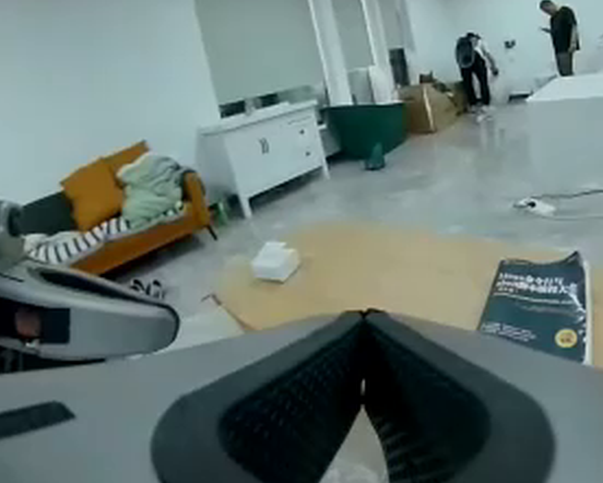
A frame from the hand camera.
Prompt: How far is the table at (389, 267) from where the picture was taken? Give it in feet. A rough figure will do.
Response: ~3 ft.

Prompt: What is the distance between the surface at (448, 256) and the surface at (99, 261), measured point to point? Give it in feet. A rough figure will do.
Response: ~7 ft.

